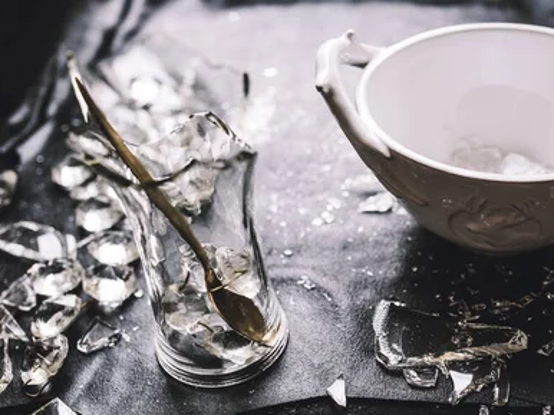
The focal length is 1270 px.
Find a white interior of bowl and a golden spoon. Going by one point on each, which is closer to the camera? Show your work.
White interior of bowl: at (510, 96), depth: about 48.8 cm
Golden spoon: at (216, 289), depth: about 41.5 cm
Comparison: 41.5 < 48.8
Closer to the camera: golden spoon
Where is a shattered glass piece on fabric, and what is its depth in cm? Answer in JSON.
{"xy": [437, 338], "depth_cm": 43.7}
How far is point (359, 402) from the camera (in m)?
0.427
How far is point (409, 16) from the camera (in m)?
0.620
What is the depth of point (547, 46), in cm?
47.5
